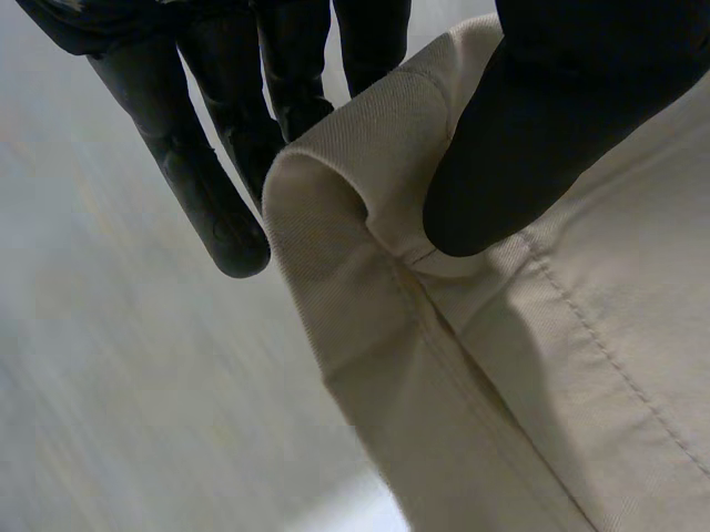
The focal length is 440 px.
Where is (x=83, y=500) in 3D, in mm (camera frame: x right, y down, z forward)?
(-314, 267, 498)

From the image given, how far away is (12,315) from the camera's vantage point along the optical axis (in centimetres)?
48.6

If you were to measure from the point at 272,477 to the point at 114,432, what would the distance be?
0.649 ft

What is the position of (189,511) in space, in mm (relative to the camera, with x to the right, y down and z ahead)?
(-204, 296, 528)

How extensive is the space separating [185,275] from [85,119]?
0.218m

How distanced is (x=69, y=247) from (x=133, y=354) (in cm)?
14.5

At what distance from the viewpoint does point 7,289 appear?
486 mm

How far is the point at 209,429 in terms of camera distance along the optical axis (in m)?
0.539

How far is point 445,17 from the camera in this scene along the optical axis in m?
0.656

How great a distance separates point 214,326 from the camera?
546 mm

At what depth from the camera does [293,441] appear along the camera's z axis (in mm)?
567

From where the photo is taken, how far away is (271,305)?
22.28 inches

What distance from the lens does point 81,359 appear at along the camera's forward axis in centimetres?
50.3

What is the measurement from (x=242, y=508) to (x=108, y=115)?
0.511 m

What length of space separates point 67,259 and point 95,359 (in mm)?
121

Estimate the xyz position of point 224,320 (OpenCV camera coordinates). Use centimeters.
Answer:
(-16.6, 6.5, 54.9)

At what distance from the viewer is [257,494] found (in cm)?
55.1

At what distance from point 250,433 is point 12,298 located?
0.315 m
